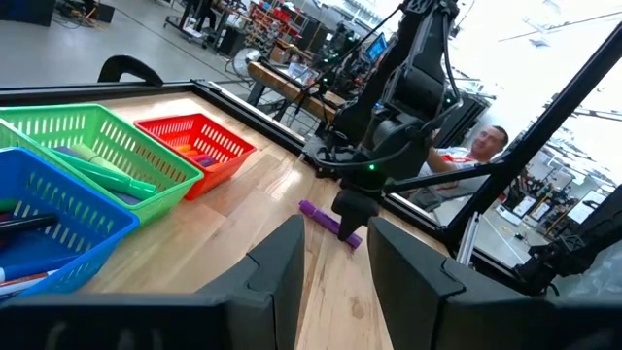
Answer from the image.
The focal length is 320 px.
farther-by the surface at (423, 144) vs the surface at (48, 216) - 13.2 centimeters.
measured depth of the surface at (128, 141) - 35.0 centimeters.
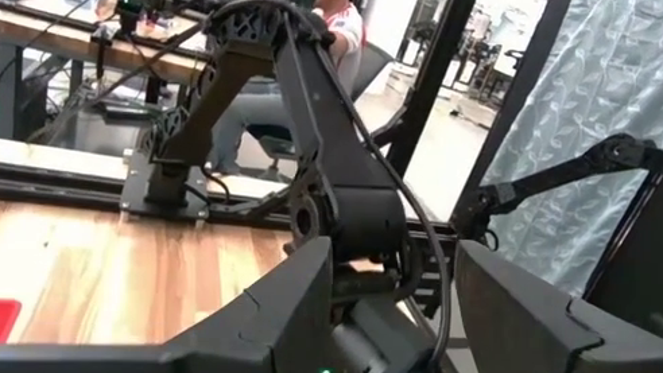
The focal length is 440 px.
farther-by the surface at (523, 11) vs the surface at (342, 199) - 397.0 centimeters.
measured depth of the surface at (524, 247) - 237.3 centimeters.
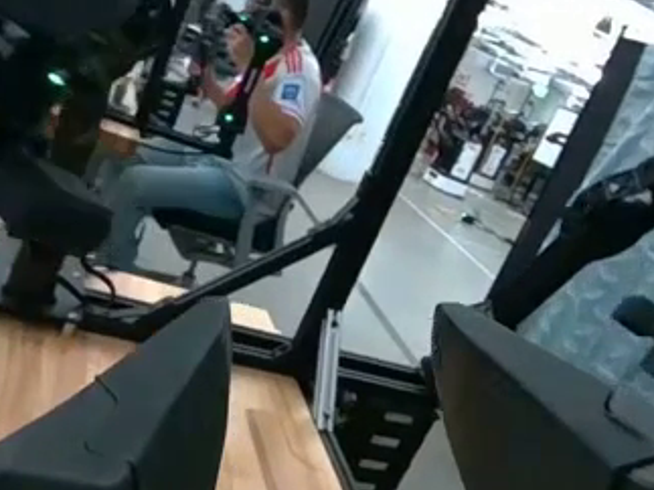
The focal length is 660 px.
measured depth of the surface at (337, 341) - 86.0 centimeters.
